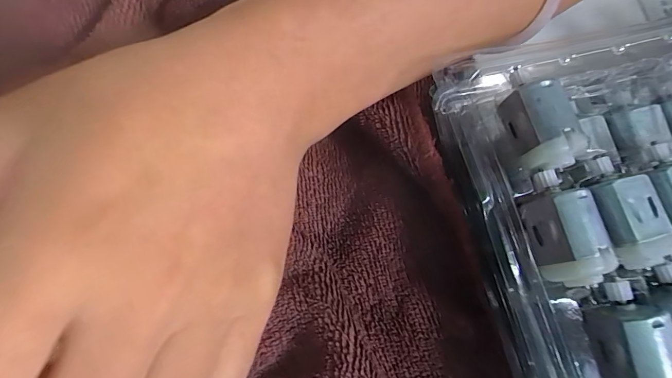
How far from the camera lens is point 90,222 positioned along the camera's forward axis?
0.074m

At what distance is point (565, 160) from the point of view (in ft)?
0.382

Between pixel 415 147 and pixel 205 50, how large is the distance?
80mm

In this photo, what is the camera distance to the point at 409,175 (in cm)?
15.1

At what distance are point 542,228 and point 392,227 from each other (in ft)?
0.197

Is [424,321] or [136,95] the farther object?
[424,321]

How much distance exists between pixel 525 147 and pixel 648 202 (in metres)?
0.038

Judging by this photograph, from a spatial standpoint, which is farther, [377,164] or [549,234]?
[377,164]

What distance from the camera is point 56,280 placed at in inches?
2.72

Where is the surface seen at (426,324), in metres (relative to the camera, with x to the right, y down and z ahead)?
(0.036, 0.053, 0.153)

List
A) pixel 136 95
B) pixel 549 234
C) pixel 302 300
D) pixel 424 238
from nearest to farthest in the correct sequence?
1. pixel 136 95
2. pixel 549 234
3. pixel 302 300
4. pixel 424 238

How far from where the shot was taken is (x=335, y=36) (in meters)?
0.119

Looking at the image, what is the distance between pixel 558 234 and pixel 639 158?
0.054 m

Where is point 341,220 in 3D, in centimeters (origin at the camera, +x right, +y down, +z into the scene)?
(0.3, 1.4, 17.0)

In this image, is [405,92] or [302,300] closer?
[302,300]

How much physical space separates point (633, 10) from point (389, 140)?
7.09 inches

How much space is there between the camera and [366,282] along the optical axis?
15.9 centimetres

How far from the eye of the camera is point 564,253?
0.108m

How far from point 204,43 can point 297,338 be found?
97 millimetres

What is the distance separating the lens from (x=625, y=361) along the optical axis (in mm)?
103

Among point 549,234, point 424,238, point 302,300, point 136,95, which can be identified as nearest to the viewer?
point 136,95

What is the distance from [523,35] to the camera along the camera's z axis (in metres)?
0.166

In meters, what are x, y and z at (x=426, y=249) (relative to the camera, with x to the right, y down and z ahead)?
(0.037, 0.024, 0.157)
